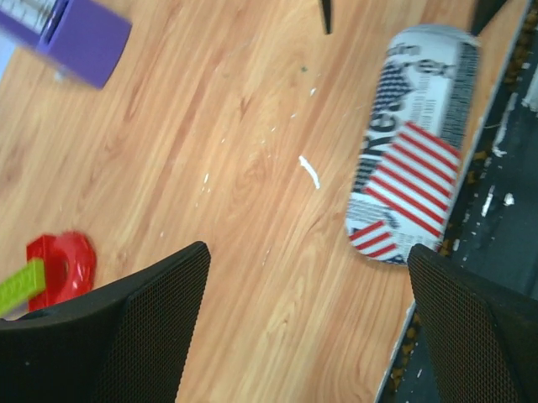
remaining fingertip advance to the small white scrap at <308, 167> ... 132 millimeters
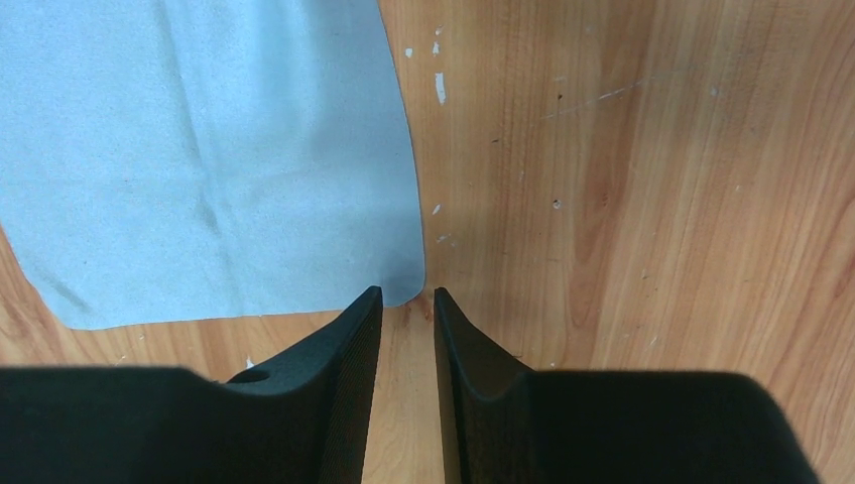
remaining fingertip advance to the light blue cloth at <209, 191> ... 19 millimeters
